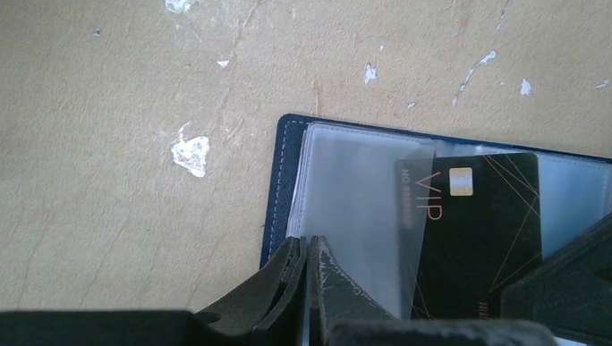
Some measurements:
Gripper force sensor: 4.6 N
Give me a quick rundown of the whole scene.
A navy-edged holder with clear plastic pockets lies on a scuffed tan surface with pale chipped patches. A black VIP card sits on its right side, partly under the clear plastic. Dark gripper parts cover the bottom edge and lower right of the view.
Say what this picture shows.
A dark gripper is over a navy-edged holder with clear pockets and a black VIP card, on a worn tan surface.
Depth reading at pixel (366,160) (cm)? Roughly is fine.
16 centimeters
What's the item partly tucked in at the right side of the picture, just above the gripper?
It's a black card with VIP printed on it and a chip.
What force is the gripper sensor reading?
4.6 N
